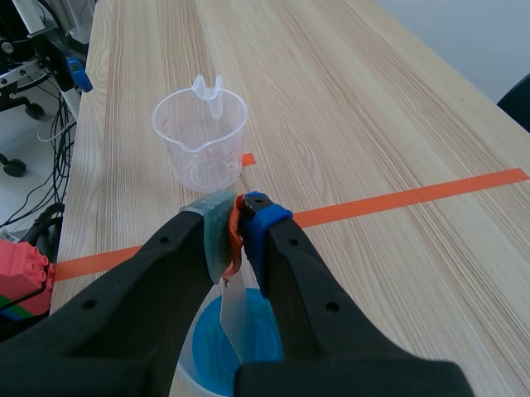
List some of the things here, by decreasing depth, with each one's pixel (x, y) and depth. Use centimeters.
orange tape strip: [248, 158], 40.3 cm
clear plastic measuring cup: [200, 126], 37.4 cm
orange tape strip: [107, 260], 31.3 cm
red toy brick: [23, 269], 26.8 cm

